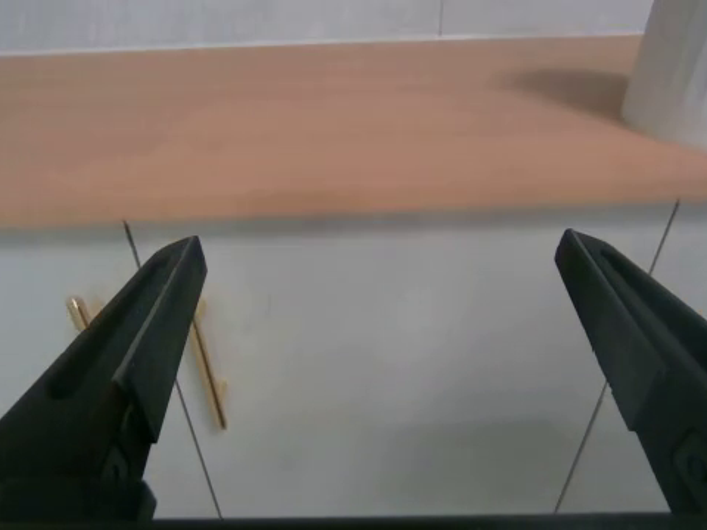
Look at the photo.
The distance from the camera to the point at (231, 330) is 36.6 centimetres.
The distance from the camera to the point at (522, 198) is 30.9 centimetres.
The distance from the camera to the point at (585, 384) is 45.4 centimetres.
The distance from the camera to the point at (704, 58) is 33.5 centimetres.
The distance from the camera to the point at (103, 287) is 33.2 centimetres.
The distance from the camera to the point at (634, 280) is 10.6 centimetres.
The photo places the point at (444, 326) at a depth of 38.5 centimetres.
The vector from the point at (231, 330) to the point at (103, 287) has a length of 9.5 centimetres.
